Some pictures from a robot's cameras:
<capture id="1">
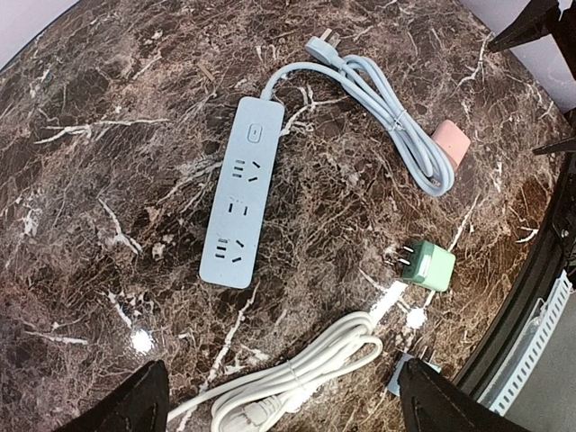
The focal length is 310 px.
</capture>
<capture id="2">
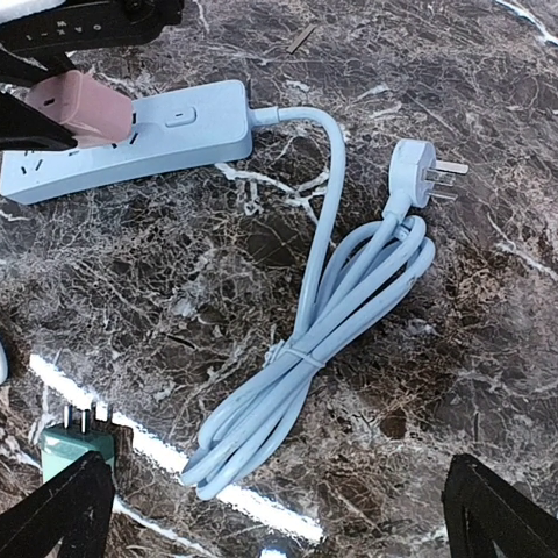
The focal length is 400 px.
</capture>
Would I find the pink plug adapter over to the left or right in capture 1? right
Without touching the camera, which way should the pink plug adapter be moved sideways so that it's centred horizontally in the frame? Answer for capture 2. right
